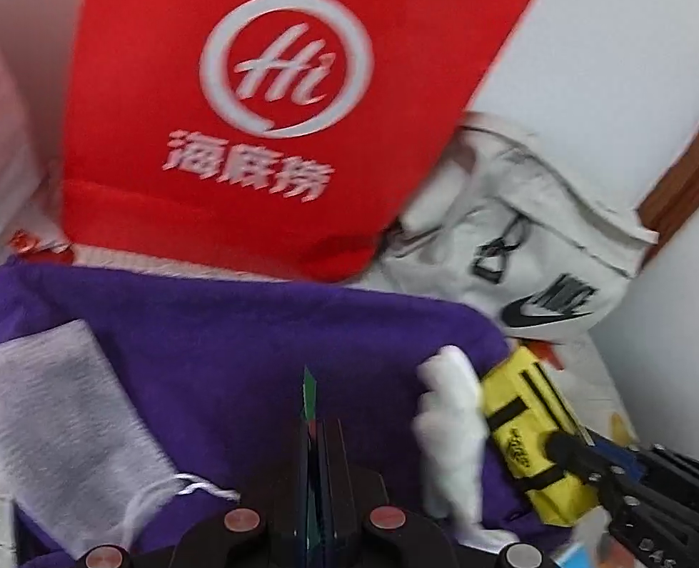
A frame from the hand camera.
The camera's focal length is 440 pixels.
**Would you say the spot at 48,258 sits under 100 millimetres away from the camera? (yes/no)**
No

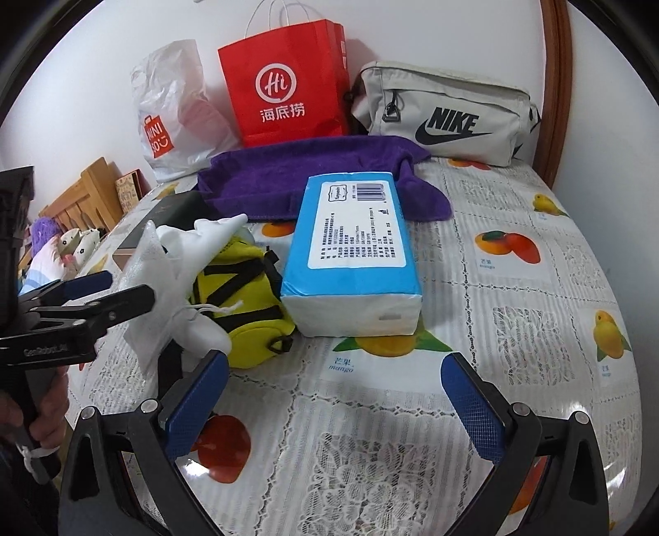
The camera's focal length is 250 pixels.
**Would you say the spot at 162,342 sits under 60 millimetres away from the camera? (yes/no)**
No

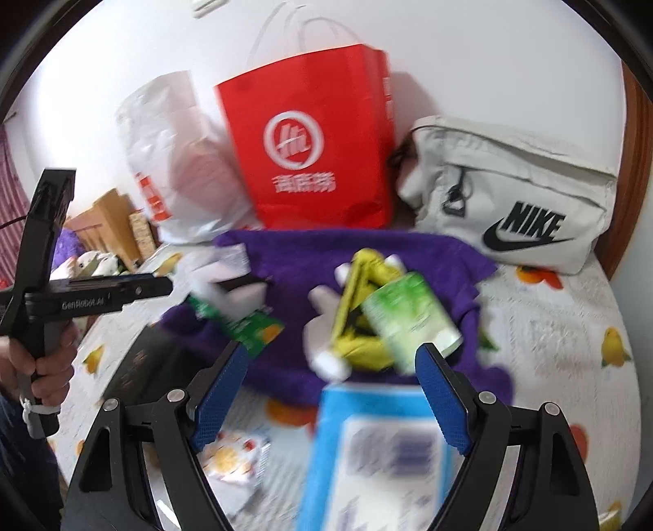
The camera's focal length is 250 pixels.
**Would you say the spot at 280,323 sits under 530 millimetres away from the camera? (yes/no)**
Yes

